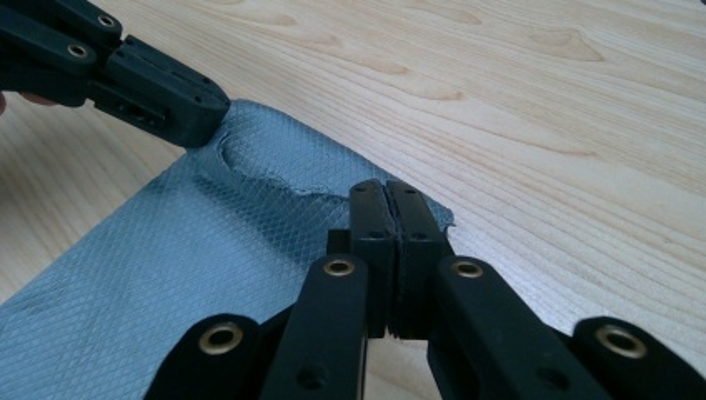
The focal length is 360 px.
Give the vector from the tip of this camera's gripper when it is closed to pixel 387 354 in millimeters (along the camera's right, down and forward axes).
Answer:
(3, 45, 12)

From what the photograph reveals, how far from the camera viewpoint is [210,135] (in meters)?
0.139

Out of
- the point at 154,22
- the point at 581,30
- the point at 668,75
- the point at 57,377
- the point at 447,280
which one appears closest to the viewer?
the point at 447,280

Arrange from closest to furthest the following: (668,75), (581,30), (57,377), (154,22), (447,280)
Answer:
1. (447,280)
2. (57,377)
3. (668,75)
4. (581,30)
5. (154,22)

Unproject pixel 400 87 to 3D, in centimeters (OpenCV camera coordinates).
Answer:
(2.6, -5.9, 18.8)

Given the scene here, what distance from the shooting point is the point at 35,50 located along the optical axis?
10.1cm

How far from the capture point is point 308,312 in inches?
2.38

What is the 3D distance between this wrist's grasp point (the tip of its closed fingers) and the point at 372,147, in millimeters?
67

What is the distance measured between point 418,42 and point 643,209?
13.7 cm

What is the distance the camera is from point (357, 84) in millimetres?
193

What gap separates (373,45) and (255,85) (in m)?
0.071

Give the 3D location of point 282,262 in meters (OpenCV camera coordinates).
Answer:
(-0.026, 0.023, 0.135)

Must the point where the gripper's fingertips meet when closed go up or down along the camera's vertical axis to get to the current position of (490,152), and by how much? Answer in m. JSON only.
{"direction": "up", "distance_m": 0.030}

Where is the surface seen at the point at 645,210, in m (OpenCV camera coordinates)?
(0.116, 0.004, 0.142)

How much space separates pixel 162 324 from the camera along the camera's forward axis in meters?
0.128

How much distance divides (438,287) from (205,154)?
113mm

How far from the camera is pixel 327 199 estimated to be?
0.125 meters

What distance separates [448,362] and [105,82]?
129 mm

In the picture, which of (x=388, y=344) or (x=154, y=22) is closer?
(x=388, y=344)

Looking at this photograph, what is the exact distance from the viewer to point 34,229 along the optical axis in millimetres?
166

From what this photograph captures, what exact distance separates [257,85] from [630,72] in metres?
0.192

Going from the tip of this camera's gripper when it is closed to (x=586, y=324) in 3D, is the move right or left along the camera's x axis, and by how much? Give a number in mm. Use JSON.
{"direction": "right", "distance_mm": 30}

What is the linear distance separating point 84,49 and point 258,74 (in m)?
0.105

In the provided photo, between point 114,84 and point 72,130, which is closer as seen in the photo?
point 114,84

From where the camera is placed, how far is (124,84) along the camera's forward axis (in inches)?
4.66

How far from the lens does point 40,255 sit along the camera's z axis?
6.25 inches

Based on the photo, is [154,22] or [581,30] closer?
[581,30]
